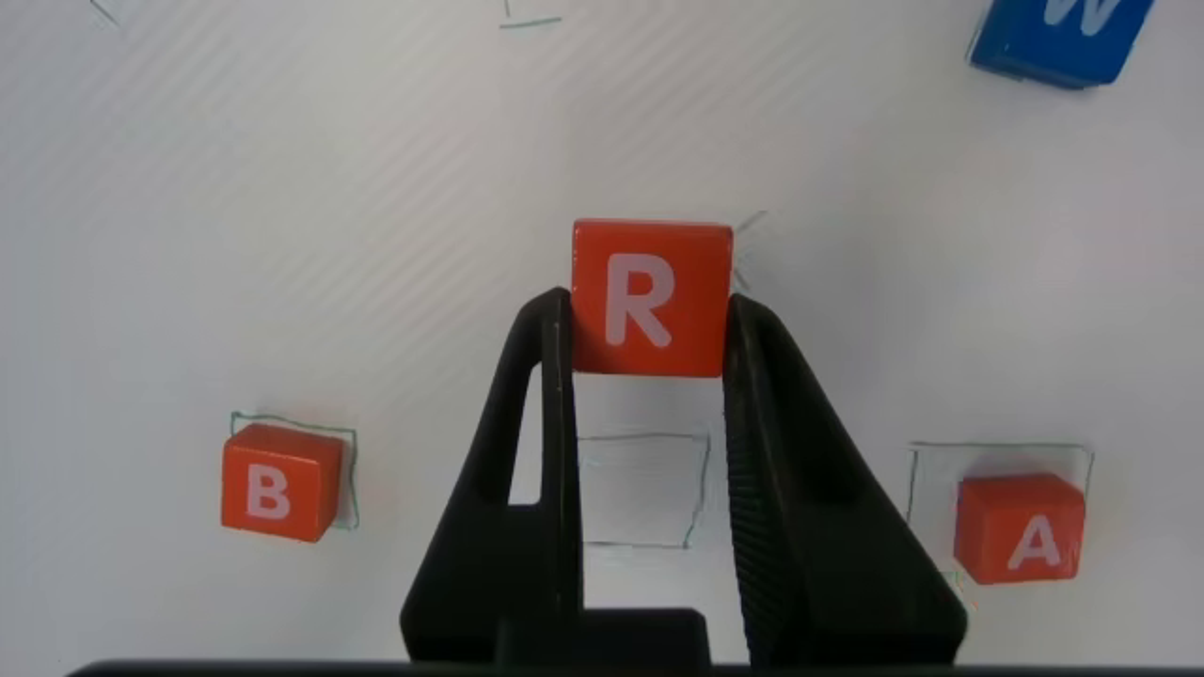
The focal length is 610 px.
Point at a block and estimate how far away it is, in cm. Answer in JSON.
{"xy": [649, 264], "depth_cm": 11.4}
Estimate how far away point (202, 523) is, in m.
0.202
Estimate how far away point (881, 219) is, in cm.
17.2
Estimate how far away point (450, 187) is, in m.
0.171
